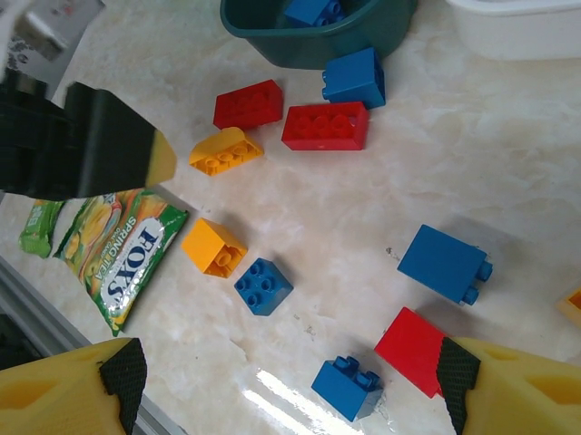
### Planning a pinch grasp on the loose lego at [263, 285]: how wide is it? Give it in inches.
1.4 inches

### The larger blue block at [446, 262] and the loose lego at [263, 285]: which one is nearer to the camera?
the larger blue block

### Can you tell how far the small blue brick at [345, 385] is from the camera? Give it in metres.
0.207 metres

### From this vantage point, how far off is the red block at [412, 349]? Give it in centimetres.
19.6 centimetres

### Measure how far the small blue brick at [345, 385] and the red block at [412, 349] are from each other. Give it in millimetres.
45 millimetres

